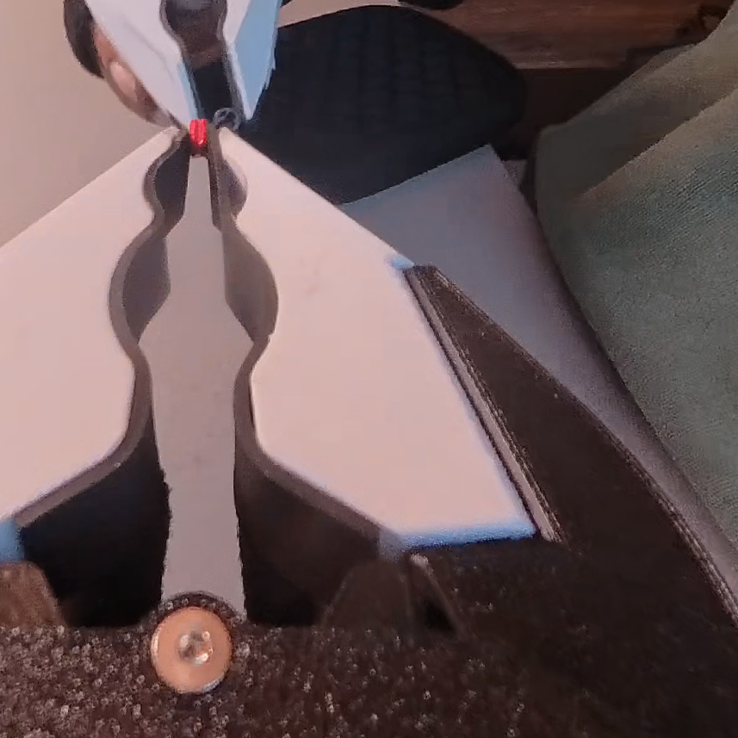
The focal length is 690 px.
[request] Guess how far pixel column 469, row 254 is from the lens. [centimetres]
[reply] 30.8 cm
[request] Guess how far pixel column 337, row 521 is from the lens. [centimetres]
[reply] 7.2 cm
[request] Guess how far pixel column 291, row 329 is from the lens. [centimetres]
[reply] 8.9 cm
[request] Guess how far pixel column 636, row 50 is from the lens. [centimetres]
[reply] 186.3 cm
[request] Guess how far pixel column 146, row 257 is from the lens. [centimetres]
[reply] 9.6 cm
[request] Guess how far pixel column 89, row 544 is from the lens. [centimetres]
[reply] 7.0 cm
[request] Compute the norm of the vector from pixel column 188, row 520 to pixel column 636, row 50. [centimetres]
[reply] 201.0 cm
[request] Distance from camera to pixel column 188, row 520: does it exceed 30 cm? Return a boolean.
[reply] false
